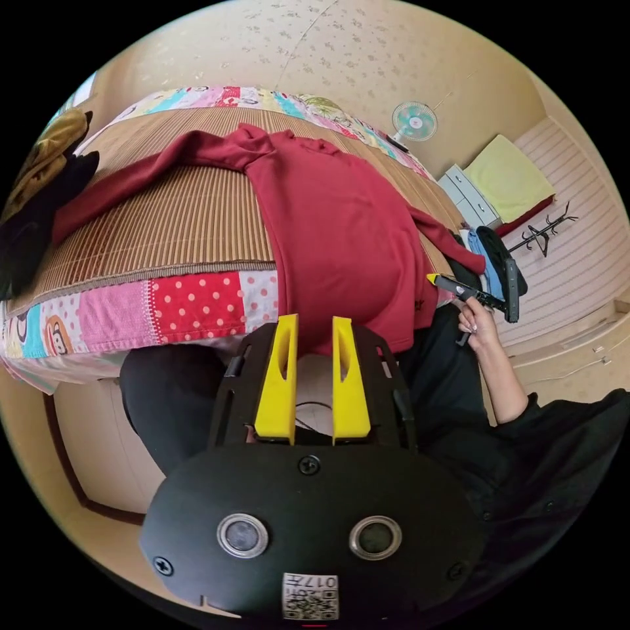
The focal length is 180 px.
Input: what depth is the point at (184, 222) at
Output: about 8.8 in
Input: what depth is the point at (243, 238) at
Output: about 10.1 in
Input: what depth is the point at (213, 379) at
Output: about 8.7 in
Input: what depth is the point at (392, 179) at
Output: about 26.5 in
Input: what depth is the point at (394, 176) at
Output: about 27.8 in
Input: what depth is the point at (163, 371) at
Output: about 7.0 in
